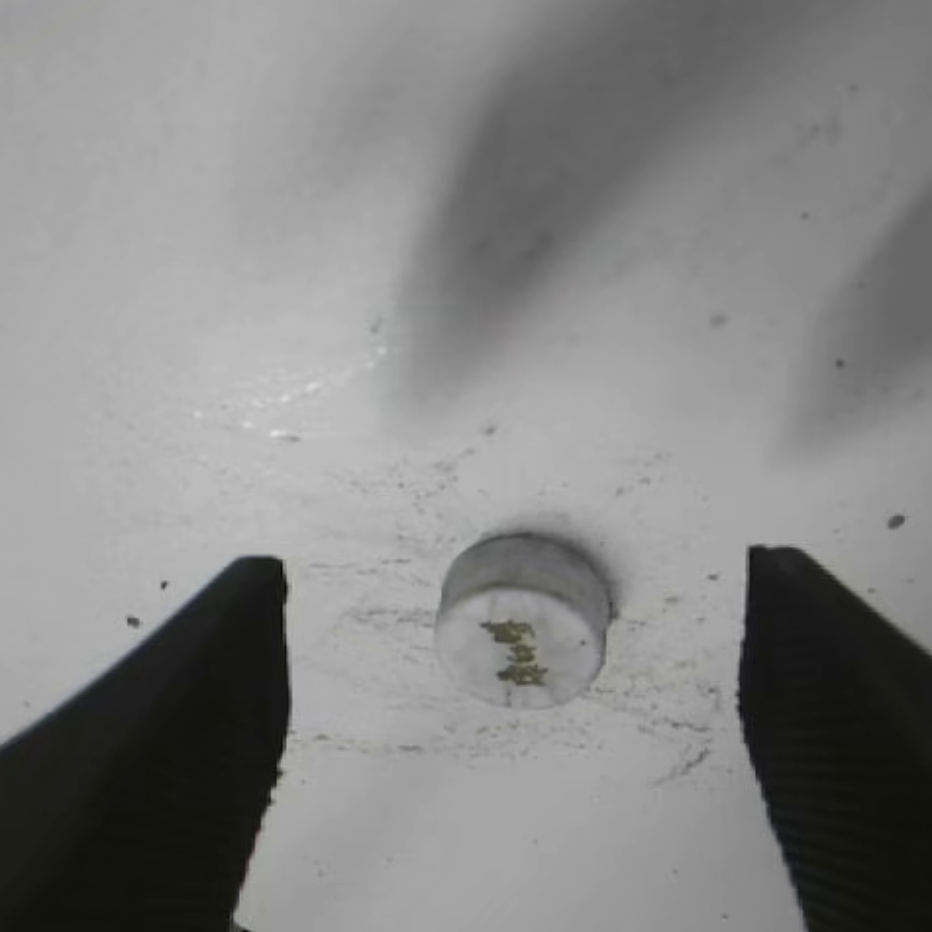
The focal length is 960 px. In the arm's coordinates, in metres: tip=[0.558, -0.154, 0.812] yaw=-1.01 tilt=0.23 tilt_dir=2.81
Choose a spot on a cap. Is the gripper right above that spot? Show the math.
Cap: pixel (522, 615)
Going straight down, the gripper lands at: (555, 461)
Offset right in the image ≈ -0.003 m
Offset up in the image ≈ -0.024 m
Image right, in the arm's axes = (cos(yaw), sin(yaw)) = (cos(-1.01), sin(-1.01)) = (0.532, -0.847)
Image up, in the arm's axes = (-sin(yaw), cos(yaw)) = (0.847, 0.532)
Move = offset right · image right + offset up · image up = -0.003 · (0.532, -0.847) + (-0.024) · (0.847, 0.532) = (-0.022, -0.010) m
New position = tip + move = (0.558, -0.154) + (-0.022, -0.010) = (0.536, -0.164) m
Length of the move = √((-0.022)² + (-0.010)²) = 0.024 m
Lined up (within 0.02 m)? 0.024 ≥ 0.02, so no
